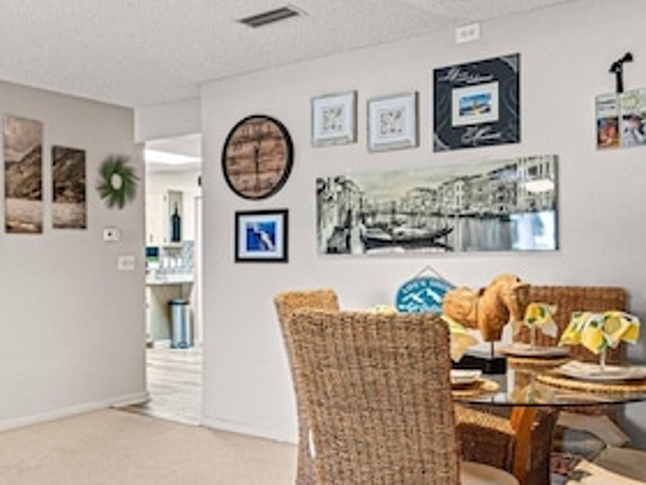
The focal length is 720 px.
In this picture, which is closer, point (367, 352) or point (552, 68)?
point (367, 352)

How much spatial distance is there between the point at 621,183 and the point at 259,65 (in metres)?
2.29

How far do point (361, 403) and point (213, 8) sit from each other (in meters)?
2.42

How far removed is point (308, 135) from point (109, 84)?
154cm

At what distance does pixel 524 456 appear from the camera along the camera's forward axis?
2.52 metres

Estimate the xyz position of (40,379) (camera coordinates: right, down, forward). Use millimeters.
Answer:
(-2062, 999, 5019)

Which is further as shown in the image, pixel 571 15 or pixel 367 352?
pixel 571 15

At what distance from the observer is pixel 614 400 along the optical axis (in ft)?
7.17

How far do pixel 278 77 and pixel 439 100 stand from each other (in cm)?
114

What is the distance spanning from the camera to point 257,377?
4801 millimetres

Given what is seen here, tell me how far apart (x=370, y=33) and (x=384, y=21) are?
0.64 feet

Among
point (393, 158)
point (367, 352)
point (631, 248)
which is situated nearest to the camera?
point (367, 352)

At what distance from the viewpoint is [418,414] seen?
1885 mm

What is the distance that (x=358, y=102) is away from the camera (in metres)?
4.45

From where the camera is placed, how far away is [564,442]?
324cm

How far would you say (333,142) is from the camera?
4.52m

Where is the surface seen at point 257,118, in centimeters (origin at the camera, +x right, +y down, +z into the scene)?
(-46, -83, 484)

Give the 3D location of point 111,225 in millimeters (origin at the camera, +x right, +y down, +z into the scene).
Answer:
(-1706, -140, 5637)

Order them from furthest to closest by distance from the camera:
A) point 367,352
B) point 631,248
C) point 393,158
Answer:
point 393,158
point 631,248
point 367,352

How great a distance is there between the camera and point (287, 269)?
4.70 meters

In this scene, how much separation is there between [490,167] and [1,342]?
11.1 feet

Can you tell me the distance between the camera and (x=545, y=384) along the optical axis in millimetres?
2423

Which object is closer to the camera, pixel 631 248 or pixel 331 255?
pixel 631 248
